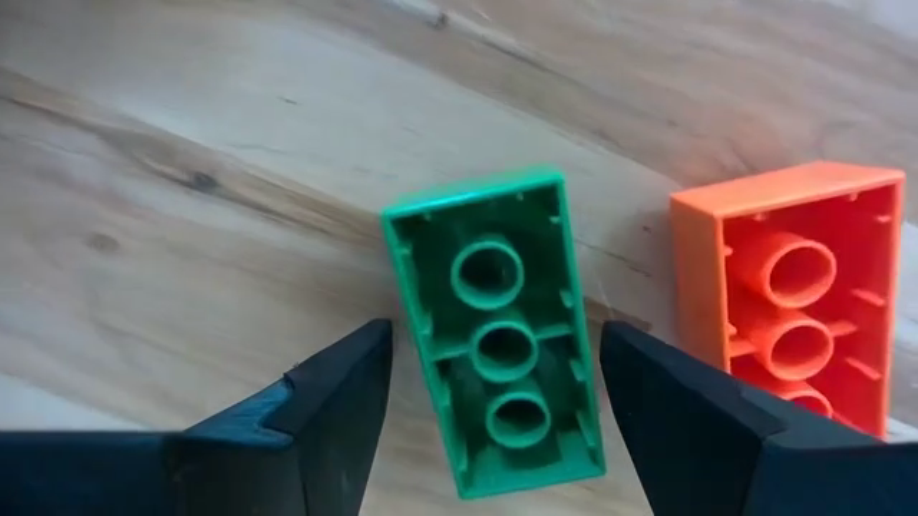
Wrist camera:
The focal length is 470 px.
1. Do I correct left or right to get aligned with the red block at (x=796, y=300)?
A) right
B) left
A
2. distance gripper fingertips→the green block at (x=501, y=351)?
1.2 centimetres
